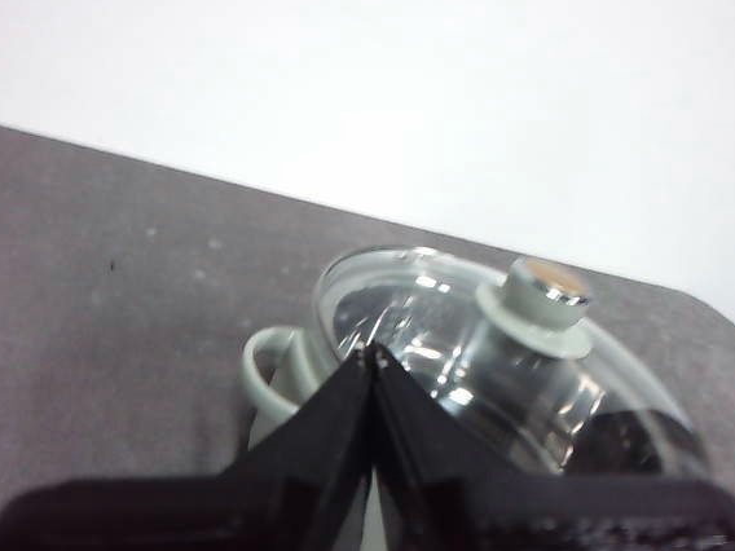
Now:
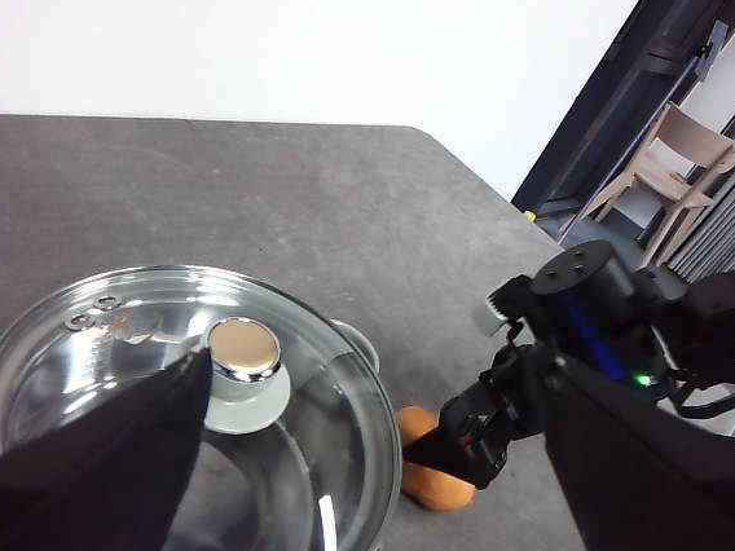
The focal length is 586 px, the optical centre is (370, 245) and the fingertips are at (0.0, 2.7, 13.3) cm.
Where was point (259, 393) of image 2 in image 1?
[559, 330]
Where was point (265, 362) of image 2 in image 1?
[574, 293]
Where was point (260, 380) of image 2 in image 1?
[568, 304]
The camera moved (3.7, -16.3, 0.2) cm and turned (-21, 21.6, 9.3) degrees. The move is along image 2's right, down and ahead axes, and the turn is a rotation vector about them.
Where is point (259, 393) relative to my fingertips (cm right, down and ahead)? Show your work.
Same point in image 1: (559, 330)
Lens distortion: small
Without the rotation = (559, 330) rotated by (21, -21.6, -9.3) degrees = (325, 99)
Parallax in y = 99 - 393 = -294 px
Pixels from centre = 99 - 245 = -146 px
Depth = (focal length * move down - pixels from centre * move ahead) / parallax = (586 * (-16.3) - (-146) * 0.2) / (-294) = (-9551.8 - (-29.2)) / (-294) = -9522.6 / (-294) = 32.4 cm
Right of the camera = (x - centre x) * depth / focal length = (259 - 370) * 32.4 / 586 = -6.1 cm
Down from the camera = (y - centre y) * depth / focal length = (393 - 245) * 32.4 / 586 = 8.2 cm
From the fingertips = (right, down, depth) - fingertips = (-6.1, 8.2, 32.4) - (0.0, 2.7, 13.3) = (-6.1, 5.5, 19.1) cm
Is that point where the fingertips would close? no
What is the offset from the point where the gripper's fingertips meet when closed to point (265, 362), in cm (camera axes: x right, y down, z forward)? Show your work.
Same point in image 1: (574, 293)
Lens distortion: small
Without the rotation = (574, 293) rotated by (21, -21.6, -9.3) degrees = (335, 59)
Parallax in y = 59 - 362 = -303 px
Pixels from centre = 59 - 245 = -186 px
Depth = (focal length * move down - pixels from centre * move ahead) / parallax = (586 * (-16.3) - (-186) * 0.2) / (-303) = (-9551.8 - (-37.2)) / (-303) = -9514.6 / (-303) = 31.4 cm
Right of the camera = (x - centre x) * depth / focal length = (265 - 370) * 31.4 / 586 = -5.6 cm
Down from the camera = (y - centre y) * depth / focal length = (362 - 245) * 31.4 / 586 = 6.3 cm
From the fingertips = (right, down, depth) - fingertips = (-5.6, 6.3, 31.4) - (0.0, 2.7, 13.3) = (-5.6, 3.6, 18.1) cm
Is that point where the fingertips would close? no
